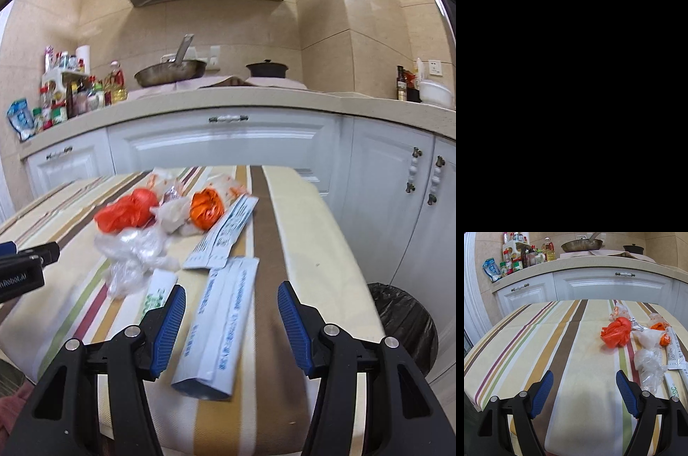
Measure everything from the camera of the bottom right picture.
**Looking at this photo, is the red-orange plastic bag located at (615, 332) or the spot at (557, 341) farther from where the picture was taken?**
The spot at (557, 341)

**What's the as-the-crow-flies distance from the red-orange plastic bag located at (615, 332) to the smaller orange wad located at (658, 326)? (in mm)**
Approx. 121 millimeters

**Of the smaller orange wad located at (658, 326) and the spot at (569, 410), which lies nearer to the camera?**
The spot at (569, 410)

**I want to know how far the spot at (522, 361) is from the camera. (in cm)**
Approx. 21.5 centimeters

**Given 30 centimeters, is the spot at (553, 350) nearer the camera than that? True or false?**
True

